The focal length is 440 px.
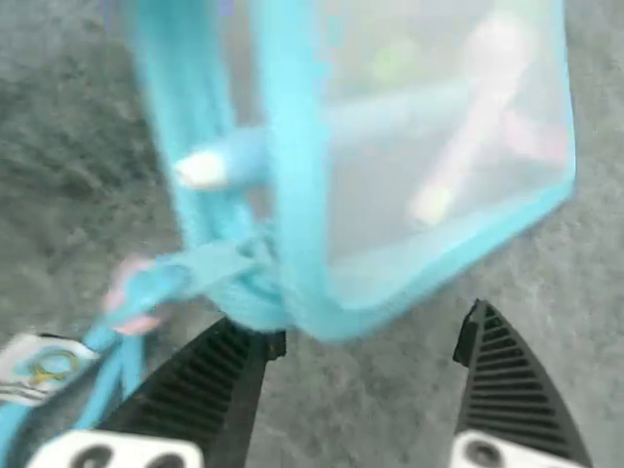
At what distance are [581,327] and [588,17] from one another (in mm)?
170

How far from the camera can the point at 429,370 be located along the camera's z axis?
0.202m

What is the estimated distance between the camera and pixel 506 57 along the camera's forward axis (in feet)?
0.724

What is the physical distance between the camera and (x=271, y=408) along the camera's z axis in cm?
17.8

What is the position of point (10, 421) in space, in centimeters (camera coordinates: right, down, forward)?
(-10.5, 6.3, 14.7)

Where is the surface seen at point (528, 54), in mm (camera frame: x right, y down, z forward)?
(106, -92, 226)

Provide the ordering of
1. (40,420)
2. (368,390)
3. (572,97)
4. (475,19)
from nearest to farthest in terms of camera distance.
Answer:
1. (40,420)
2. (368,390)
3. (475,19)
4. (572,97)

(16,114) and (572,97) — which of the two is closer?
(16,114)

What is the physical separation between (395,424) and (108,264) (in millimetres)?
137

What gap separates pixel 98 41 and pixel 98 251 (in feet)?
0.252

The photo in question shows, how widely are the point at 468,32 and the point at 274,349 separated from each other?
0.584ft

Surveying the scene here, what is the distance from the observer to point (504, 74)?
22.0 cm

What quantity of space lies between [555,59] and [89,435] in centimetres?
26.0

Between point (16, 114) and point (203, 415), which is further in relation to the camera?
point (16, 114)

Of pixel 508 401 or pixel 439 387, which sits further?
pixel 439 387

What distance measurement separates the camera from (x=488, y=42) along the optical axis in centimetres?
21.7

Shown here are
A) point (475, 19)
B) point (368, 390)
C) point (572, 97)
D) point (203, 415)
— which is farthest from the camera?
point (572, 97)

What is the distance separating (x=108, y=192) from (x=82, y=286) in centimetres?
3.5

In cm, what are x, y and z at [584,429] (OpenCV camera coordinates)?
(13.9, 10.3, 23.2)

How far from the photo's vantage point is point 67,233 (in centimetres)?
15.6

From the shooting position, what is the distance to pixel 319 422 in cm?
18.4

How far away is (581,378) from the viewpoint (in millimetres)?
232

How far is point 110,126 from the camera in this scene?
0.530 feet
